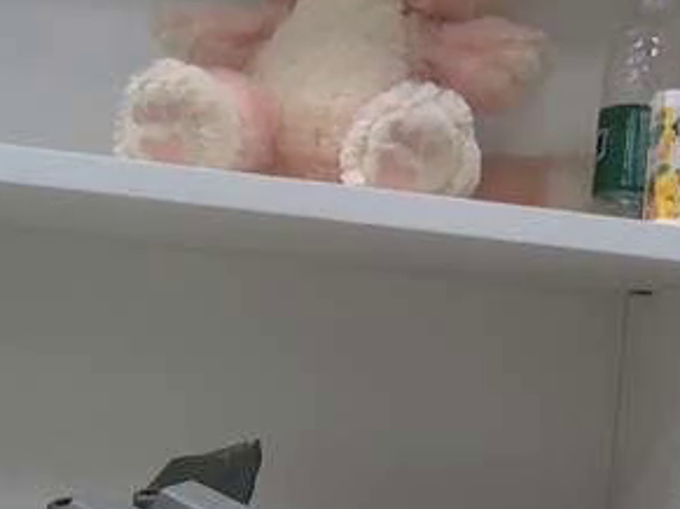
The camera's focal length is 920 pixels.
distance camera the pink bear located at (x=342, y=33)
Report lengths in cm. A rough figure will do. approx. 56 cm
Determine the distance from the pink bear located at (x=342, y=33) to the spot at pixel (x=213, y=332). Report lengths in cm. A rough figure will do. approx. 24 cm
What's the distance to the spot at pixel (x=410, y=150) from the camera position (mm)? approx. 461 mm
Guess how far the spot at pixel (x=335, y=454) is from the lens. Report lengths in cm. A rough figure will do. approx. 67 cm
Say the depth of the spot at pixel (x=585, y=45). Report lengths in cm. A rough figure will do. approx. 69 cm
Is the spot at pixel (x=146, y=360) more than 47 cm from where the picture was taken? yes
